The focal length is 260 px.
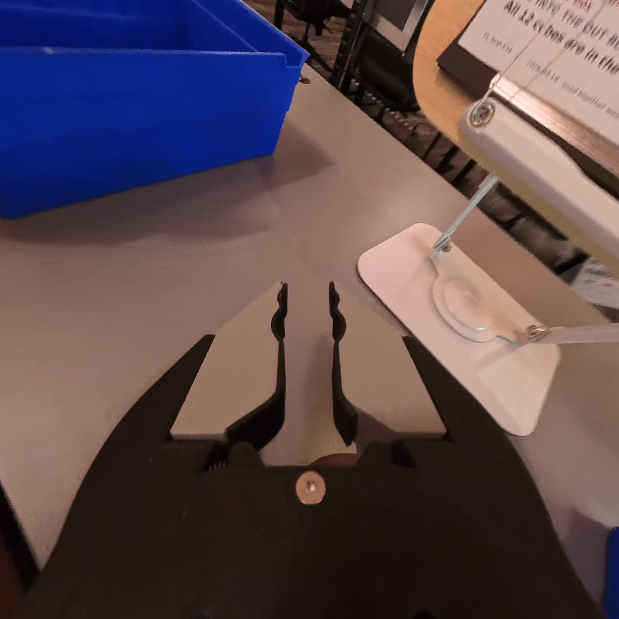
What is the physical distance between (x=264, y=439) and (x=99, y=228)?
0.229 meters

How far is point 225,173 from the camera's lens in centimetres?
28.6

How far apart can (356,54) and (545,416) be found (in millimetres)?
2148

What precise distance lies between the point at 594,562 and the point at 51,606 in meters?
0.330

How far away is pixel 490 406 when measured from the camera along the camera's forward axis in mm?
233

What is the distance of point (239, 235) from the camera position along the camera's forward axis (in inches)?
9.76

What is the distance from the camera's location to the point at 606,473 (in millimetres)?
239

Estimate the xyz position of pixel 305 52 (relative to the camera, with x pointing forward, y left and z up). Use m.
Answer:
(0.251, 0.004, 0.248)

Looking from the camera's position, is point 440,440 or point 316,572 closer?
point 316,572

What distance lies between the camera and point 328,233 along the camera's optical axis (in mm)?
287

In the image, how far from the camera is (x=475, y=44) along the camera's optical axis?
0.150 meters

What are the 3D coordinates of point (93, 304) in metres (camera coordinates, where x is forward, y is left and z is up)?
(0.178, 0.148, 0.003)

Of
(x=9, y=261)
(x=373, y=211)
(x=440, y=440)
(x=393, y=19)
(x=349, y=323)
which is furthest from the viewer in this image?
(x=393, y=19)

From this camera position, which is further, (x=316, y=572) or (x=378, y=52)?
(x=378, y=52)

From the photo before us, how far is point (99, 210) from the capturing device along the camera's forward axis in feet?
0.706

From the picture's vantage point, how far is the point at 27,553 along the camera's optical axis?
0.385ft

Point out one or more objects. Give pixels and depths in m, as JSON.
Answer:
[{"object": "blue box", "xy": [133, 117], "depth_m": 0.190}]

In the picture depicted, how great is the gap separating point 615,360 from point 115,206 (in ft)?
1.924
